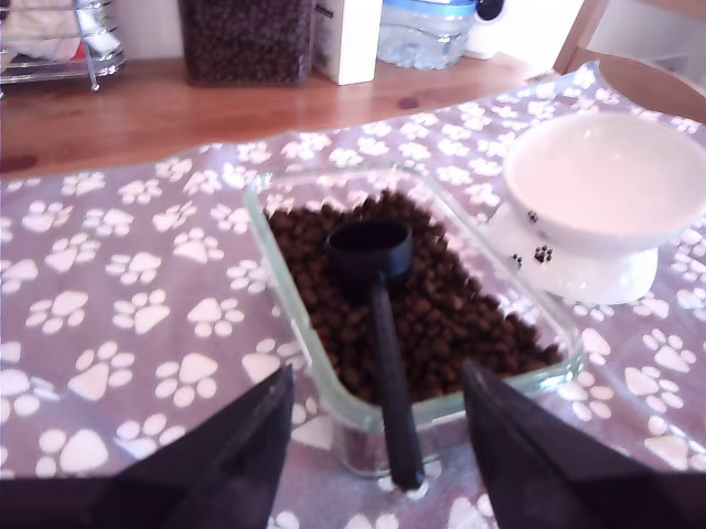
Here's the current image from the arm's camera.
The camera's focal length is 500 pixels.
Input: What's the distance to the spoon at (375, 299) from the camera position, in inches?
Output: 8.9 in
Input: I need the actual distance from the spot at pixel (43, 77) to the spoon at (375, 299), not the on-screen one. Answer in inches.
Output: 18.1 in
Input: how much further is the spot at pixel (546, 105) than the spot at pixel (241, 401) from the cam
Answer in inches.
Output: 20.3 in
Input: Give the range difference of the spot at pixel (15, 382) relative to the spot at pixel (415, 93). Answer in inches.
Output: -15.6 in
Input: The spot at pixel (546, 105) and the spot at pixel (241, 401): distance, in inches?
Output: 24.5 in
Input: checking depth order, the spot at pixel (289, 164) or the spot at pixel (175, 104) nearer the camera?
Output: the spot at pixel (289, 164)
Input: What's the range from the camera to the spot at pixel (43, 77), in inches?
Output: 19.3 in
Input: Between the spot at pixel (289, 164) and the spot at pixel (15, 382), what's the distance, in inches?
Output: 10.6 in
